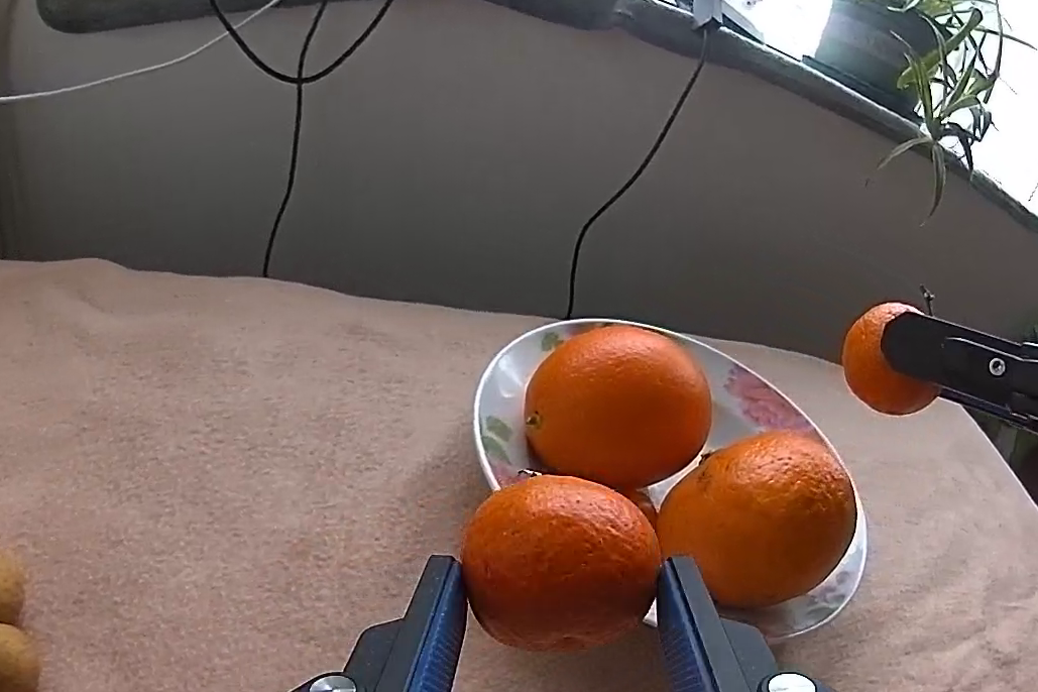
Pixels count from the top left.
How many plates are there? There is one plate.
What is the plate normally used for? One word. Serving
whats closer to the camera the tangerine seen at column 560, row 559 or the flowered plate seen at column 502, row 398 tangerine
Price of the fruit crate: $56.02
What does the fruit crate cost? The fruit crate costs $56.02.
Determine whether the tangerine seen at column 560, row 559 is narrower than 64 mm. yes
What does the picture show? A gripper holds an orange citrus fruit beside a floral plate with more fruit on a peach-coloured cloth, while another gripper holds a small fruit at the right.
